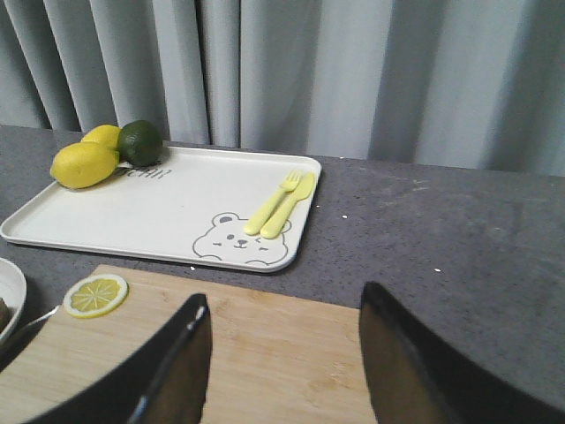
Q1. Tell me the distance from the viewpoint to point (426, 109). Measure in m. Round it.
A1. 0.68 m

Q2. What distance separates point (443, 128) from the camera in m? Round it.
A2. 0.68 m

Q3. For point (165, 95) and point (340, 299), which is farther from the camera?
A3. Point (165, 95)

Q4. how much farther is point (505, 157) compared to point (352, 369)
Measure in m. Round it.
A4. 0.32 m

Q5. At what distance from the camera does point (142, 122) appear in m? Round it.
A5. 0.67 m

Q6. What is the true 3D distance from point (352, 369) to point (443, 128) in m? Round it.
A6. 0.45 m

